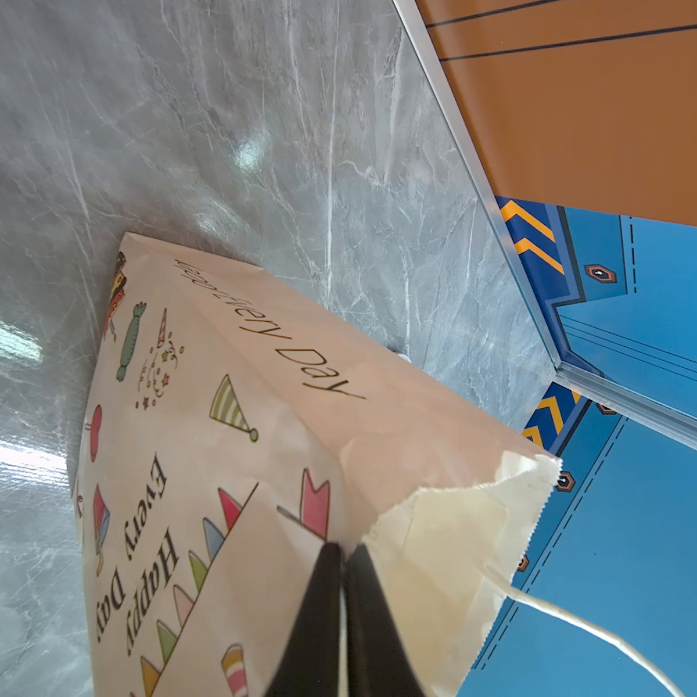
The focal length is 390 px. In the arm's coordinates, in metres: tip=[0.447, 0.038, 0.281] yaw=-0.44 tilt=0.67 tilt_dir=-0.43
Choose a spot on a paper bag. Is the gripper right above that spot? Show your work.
Paper bag: pixel (271, 439)
Where the gripper would land: (117, 279)
Offset right in the picture ≈ -0.001 m
Offset up in the picture ≈ 0.015 m (as if seen from straight overhead; perspective puts the point's pixel below the landing spot)
Picture right, in the arm's axes = (cos(yaw), sin(yaw)) = (cos(-0.44), sin(-0.44)) = (0.905, -0.426)
Picture up, in the arm's axes = (-sin(yaw), cos(yaw)) = (0.426, 0.905)
Move = offset right × picture right + offset up × picture up = -0.001 × (0.905, -0.426) + 0.015 × (0.426, 0.905) = (0.005, 0.014) m
Target = tip + move = (0.447, 0.038) + (0.005, 0.014) = (0.452, 0.052) m
Distance to move = √(0.005² + 0.014²) = 0.015 m
Lined up (within 0.02 m)? 0.015 < 0.02, so yes
